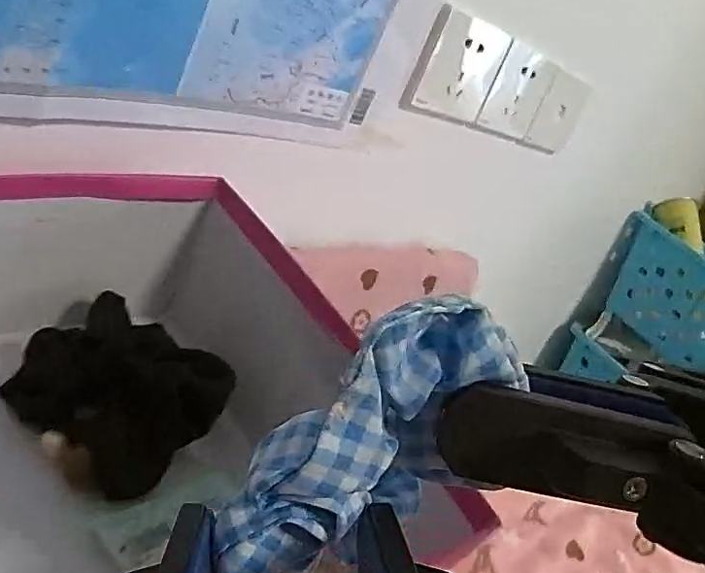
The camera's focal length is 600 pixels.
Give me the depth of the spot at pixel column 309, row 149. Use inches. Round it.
about 16 in
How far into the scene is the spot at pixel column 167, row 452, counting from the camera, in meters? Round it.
about 0.27 m
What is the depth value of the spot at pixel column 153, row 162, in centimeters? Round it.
about 34 cm
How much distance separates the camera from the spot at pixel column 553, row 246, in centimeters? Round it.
about 74 cm
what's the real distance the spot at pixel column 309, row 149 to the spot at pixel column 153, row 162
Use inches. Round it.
about 4 in
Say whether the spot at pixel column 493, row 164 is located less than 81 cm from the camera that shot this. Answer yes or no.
yes
